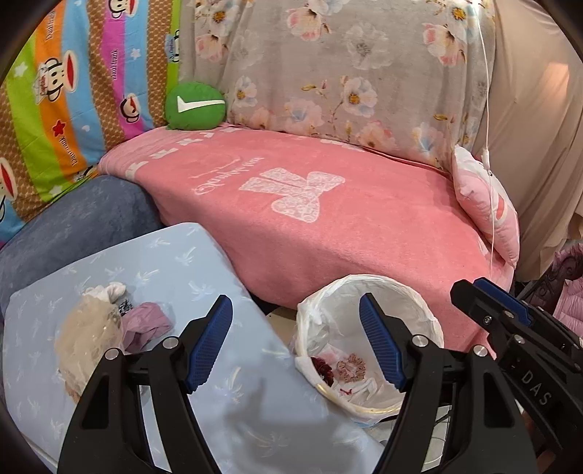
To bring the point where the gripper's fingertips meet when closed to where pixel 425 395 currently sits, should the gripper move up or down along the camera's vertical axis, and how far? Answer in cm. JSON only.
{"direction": "down", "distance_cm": 1.7}

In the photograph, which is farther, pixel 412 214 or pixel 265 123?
pixel 265 123

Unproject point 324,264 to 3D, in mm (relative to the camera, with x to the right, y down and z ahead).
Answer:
(56, 52, 439)

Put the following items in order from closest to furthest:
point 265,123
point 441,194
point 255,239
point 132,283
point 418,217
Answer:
point 132,283 < point 255,239 < point 418,217 < point 441,194 < point 265,123

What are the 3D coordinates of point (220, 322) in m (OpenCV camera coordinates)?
(-0.038, 0.043, 0.103)

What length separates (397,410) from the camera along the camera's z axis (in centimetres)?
20.4

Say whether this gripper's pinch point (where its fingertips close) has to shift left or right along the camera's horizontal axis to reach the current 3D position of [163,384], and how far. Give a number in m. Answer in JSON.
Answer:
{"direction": "left", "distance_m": 0.046}

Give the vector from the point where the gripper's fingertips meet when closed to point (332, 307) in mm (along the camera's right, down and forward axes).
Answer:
(67, 93, 271)

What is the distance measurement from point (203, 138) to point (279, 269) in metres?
0.739

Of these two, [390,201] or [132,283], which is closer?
[132,283]

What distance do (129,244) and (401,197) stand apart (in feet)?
2.369

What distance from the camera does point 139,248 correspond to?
1.300 feet

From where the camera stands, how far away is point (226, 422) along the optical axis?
0.193 metres

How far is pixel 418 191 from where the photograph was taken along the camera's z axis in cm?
64.1

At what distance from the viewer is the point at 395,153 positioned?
85.8 centimetres

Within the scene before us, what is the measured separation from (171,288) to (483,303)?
1.349 feet

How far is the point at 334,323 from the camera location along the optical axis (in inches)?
17.29

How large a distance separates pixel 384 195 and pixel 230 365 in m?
0.560

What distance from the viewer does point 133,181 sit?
2.047 feet

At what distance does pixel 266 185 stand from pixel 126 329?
0.452 meters

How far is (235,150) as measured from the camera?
2.459 ft

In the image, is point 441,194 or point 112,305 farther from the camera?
point 441,194

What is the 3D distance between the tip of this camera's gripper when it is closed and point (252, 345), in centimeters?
20.4

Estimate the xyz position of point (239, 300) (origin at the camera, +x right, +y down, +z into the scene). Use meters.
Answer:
(-0.093, 0.101, 0.344)

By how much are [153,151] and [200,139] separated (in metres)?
0.216

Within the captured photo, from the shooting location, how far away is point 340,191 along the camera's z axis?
1.901 ft

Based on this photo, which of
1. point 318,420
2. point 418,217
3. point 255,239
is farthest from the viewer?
point 418,217
